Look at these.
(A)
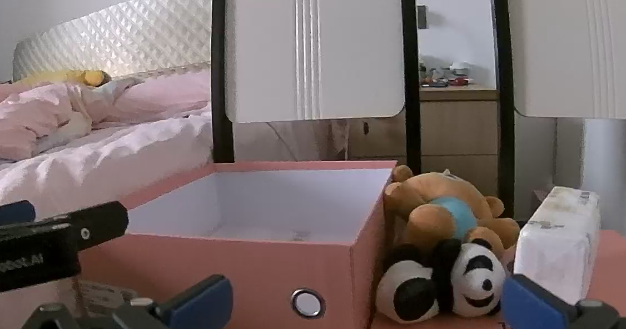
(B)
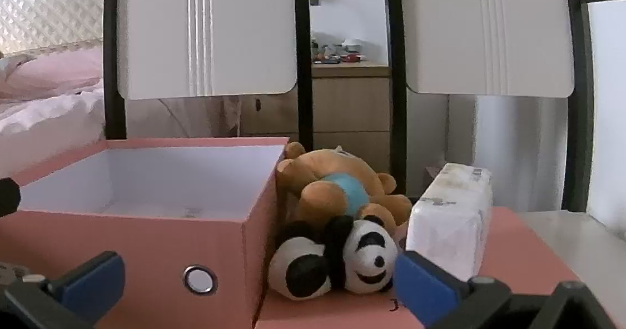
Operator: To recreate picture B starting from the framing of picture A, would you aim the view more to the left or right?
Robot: Right
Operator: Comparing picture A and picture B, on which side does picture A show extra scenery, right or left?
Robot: Left
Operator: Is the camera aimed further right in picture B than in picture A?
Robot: Yes
